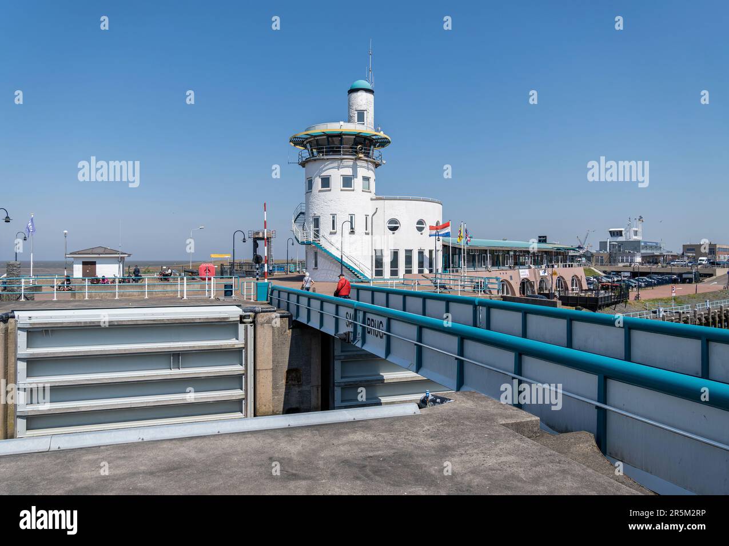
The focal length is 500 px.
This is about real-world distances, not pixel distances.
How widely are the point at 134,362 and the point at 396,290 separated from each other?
990cm

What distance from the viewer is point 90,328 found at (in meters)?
17.6

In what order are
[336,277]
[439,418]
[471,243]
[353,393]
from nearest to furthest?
[439,418], [353,393], [336,277], [471,243]

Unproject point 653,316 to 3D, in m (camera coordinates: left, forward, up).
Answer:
(-29.15, 50.15, -4.41)

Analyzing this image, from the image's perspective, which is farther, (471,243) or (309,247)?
(471,243)

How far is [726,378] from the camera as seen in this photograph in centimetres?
756

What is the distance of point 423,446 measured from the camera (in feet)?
20.8

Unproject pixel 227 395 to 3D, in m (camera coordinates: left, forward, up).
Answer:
(5.19, 18.81, -4.66)

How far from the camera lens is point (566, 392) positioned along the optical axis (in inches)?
249

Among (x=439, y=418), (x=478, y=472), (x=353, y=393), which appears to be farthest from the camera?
(x=353, y=393)

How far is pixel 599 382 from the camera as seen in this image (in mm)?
5824

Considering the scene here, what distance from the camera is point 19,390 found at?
1636 cm

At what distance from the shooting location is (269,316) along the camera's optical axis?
65.8 ft

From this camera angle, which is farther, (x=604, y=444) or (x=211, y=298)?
(x=211, y=298)

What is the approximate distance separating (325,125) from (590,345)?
3479 cm

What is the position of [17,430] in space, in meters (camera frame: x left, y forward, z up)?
(11.49, 16.36, -5.23)

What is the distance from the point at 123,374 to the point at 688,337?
1691cm

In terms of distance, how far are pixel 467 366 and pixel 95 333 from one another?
14268 mm

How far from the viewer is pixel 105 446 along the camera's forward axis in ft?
20.3

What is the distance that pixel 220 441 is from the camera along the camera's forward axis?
641 cm

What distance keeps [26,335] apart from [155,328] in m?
4.05

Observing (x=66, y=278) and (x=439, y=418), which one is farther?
(x=66, y=278)

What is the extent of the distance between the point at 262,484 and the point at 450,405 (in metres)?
4.12
